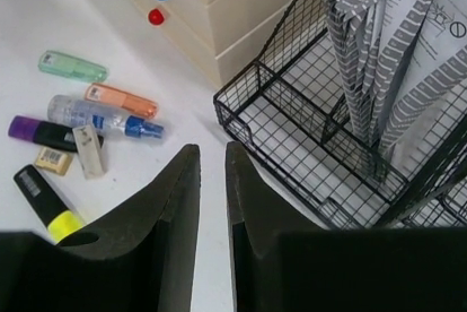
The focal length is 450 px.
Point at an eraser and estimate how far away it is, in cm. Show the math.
Pixel: (52, 159)
Edge pixels: (39, 154), (69, 166)
Apparent span = √((69 − 39)² + (166 − 154)²) = 32 px
True span ≈ 3.5 cm
Depth = focal length × true span / apparent span = 450 × 3.5 / 32 = 49.2 cm
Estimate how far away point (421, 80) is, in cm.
31.1
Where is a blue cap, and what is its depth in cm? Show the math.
Pixel: (138, 128)
Edge pixels: (125, 126), (162, 128)
Apparent span = √((162 − 125)² + (128 − 126)²) = 37 px
True span ≈ 3.9 cm
Depth = focal length × true span / apparent span = 450 × 3.9 / 37 = 47.4 cm
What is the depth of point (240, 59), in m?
0.470
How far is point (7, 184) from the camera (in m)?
0.473
